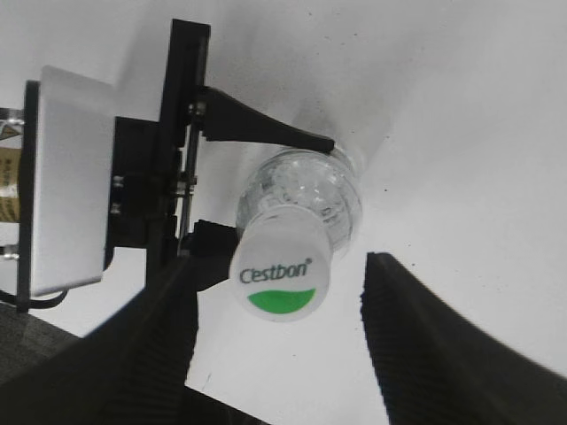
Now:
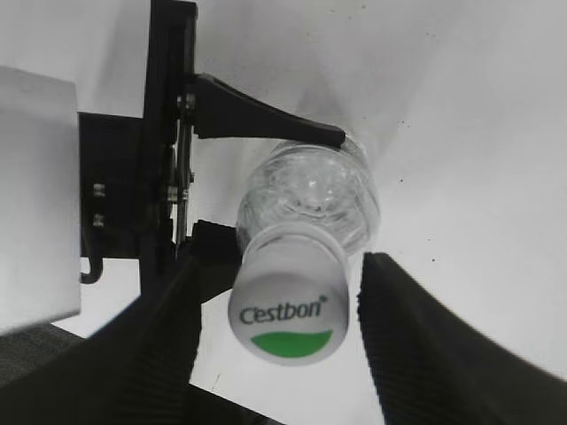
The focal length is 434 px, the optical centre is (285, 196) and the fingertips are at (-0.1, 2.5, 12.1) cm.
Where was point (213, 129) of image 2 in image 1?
[220, 133]
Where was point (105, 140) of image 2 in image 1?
[126, 139]
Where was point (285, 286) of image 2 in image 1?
[278, 250]
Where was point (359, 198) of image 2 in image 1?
[345, 200]
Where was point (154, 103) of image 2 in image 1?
[169, 109]
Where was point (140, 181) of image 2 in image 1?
[154, 175]
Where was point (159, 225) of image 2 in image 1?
[166, 217]
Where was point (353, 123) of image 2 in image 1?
[342, 137]
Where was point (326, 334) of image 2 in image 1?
[310, 291]
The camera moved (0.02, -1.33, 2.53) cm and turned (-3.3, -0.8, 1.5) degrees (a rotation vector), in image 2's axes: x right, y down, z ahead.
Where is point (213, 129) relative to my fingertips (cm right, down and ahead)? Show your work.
Same point in image 1: (220, 133)
Lens distortion: small
Without the rotation = (220, 133) rotated by (3.3, 0.8, -1.5) degrees = (224, 109)
Disparity in y = 109 - 129 = -20 px
Pixels from centre = 109 - 196 = -87 px
Depth = (focal length * move down - pixels from centre * move ahead) / disparity = (434 * (-1.33) - (-87) * 2.53) / (-20) = (-577.22 - (-220.11)) / (-20) = -357.11 / (-20) = 17.9 cm
Right of the camera = (x - centre x) * depth / focal length = (213 - 285) * 17.9 / 434 = -3.0 cm
Down from the camera = (y - centre y) * depth / focal length = (129 - 196) * 17.9 / 434 = -2.8 cm
Offset = (right, down, depth) - fingertips = (-3.0, -2.8, 17.9) - (-0.1, 2.5, 12.1) = (-2.9, -5.3, 5.8) cm
Between the fingers? no
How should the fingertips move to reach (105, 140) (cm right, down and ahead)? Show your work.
Same point in image 1: (126, 139)
Lens distortion: small
Without the rotation = (126, 139) rotated by (3.3, 0.8, -1.5) degrees = (130, 118)
Disparity in x = 130 - 105 = 25 px
Pixels from centre = 130 - 285 = -155 px
Depth = (focal length * move right - pixels from centre * move ahead) / disparity = (434 * 0.02 - (-155) * 2.53) / 25 = (8.68 - (-392.15)) / 25 = 400.83 / 25 = 16.0 cm
Right of the camera = (x - centre x) * depth / focal length = (105 - 285) * 16.0 / 434 = -6.6 cm
Down from the camera = (y - centre y) * depth / focal length = (140 - 196) * 16.0 / 434 = -2.1 cm
Offset = (right, down, depth) - fingertips = (-6.6, -2.1, 16.0) - (-0.1, 2.5, 12.1) = (-6.5, -4.6, 3.9) cm
Between the fingers? no
